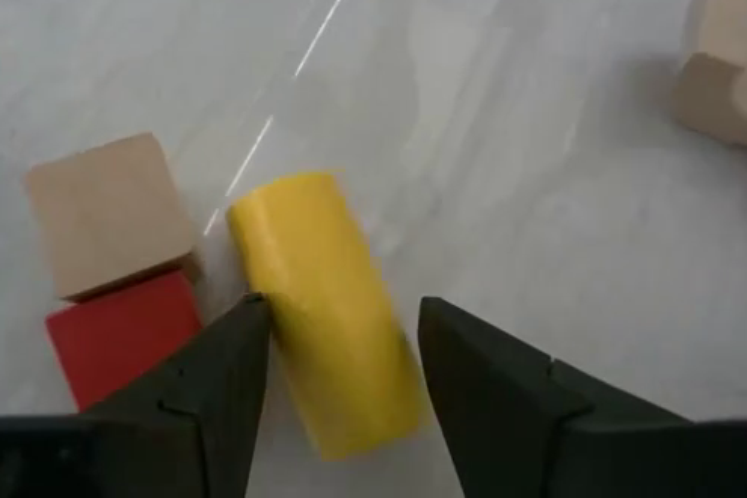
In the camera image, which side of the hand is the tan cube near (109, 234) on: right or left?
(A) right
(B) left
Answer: B
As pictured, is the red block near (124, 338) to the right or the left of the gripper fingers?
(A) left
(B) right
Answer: A
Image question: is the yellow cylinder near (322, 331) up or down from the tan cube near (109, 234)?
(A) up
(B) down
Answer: B
